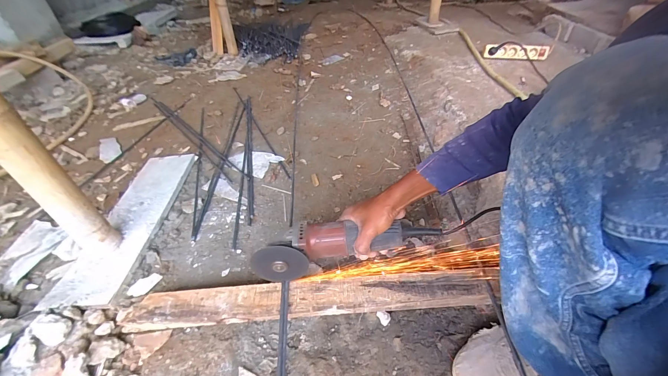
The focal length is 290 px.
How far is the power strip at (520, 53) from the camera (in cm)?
132.8
